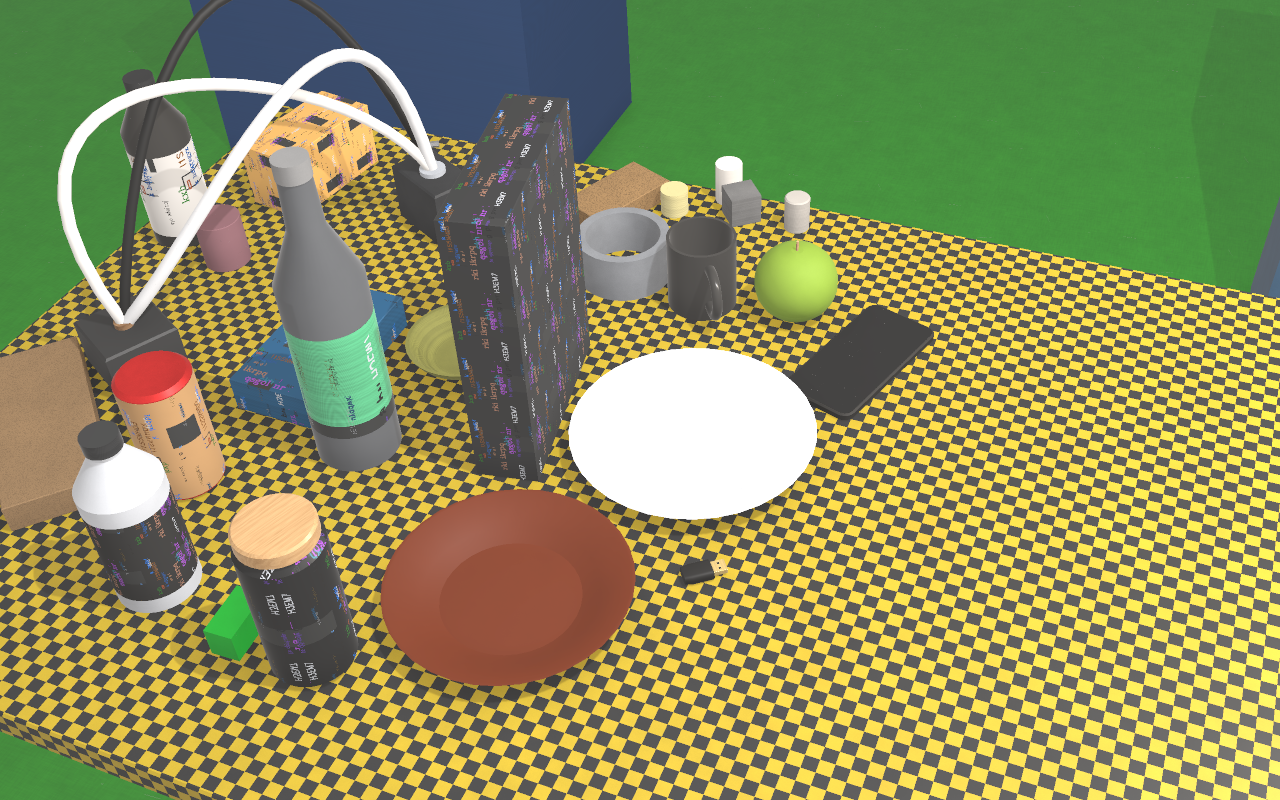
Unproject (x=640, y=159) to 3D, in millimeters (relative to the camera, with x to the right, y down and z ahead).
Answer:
(1, -532, 3062)

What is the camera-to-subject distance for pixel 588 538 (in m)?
1.136

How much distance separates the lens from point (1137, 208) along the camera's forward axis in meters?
2.844

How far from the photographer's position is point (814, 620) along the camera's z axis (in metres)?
1.082

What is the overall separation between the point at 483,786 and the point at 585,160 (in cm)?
222.7

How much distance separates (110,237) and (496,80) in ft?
2.968

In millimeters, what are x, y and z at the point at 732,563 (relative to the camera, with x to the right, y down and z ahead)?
(75, 133, 1129)

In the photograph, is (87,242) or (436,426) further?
(87,242)

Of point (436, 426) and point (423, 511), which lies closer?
point (423, 511)

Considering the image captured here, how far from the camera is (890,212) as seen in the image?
2871 mm

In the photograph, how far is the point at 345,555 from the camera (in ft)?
3.784

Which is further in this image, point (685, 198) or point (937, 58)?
point (937, 58)

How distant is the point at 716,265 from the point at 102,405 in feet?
1.955

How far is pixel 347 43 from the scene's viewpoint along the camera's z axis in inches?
54.14

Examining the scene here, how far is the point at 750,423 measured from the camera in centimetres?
124.5

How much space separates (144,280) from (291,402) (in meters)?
0.310

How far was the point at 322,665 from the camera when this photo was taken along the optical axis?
3.399 feet
